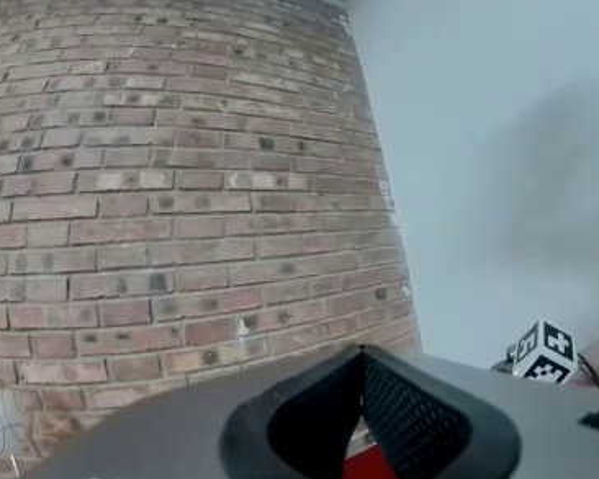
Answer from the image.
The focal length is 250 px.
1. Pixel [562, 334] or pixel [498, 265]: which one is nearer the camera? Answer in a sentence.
I'd say pixel [562, 334].
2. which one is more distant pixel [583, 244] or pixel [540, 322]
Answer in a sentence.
It would be pixel [583, 244].
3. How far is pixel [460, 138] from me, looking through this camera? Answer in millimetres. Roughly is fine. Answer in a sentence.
It's 542 mm away.
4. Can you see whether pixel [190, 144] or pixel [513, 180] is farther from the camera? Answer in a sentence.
It would be pixel [190, 144].
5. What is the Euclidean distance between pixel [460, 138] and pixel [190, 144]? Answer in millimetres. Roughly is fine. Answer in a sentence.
The distance is about 724 mm.
